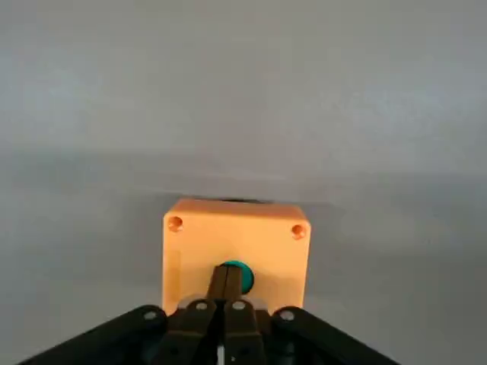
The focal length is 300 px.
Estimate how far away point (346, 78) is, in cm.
22.2
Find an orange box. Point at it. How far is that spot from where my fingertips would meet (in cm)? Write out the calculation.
Where the fingertips would meet: at (229, 282), depth ~ 15.6 cm
Orange box: at (208, 233), depth ~ 16.8 cm
Ahead = object depth - fingertip depth = 16.8 - 15.6 = 1.2 cm
Right of the fingertips ~ -1.2 cm
Down from the fingertips ~ -2.4 cm
Distance = sqrt(ahead**2 + right**2 + down**2) = sqrt(1.2**2 + (-1.2)**2 + (-2.4)**2) = 2.9 cm
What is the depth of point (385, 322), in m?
0.249
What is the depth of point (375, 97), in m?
0.224
